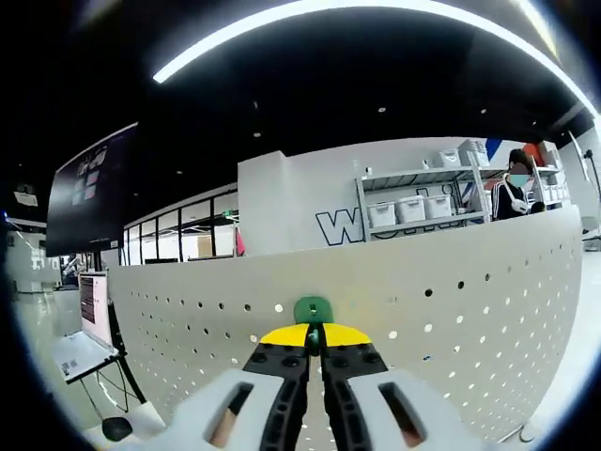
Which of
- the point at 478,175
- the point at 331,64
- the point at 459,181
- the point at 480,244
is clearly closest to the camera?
the point at 480,244

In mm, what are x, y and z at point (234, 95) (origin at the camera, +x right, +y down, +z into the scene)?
(-889, -1551, 1764)

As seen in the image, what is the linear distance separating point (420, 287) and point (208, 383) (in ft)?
0.715

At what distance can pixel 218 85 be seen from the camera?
5.125 ft

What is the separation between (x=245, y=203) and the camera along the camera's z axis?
2752 mm

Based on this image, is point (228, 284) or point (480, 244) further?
point (228, 284)

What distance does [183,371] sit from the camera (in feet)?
0.484

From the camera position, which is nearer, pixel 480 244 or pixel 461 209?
pixel 480 244

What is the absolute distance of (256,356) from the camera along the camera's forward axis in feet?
0.217

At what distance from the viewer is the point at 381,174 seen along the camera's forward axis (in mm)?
2038

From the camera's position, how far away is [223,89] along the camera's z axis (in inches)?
64.55

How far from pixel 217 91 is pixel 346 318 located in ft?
8.086

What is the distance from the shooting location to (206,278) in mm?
142

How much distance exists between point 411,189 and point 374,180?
28.48 inches

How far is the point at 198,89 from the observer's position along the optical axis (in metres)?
1.507

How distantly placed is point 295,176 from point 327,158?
20.67 inches

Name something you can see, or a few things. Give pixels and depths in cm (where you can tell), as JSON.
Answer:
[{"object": "person", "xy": [515, 185]}, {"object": "pegboard", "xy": [451, 329], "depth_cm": 10.0}]

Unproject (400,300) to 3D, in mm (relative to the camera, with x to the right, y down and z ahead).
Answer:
(56, 44, 111)
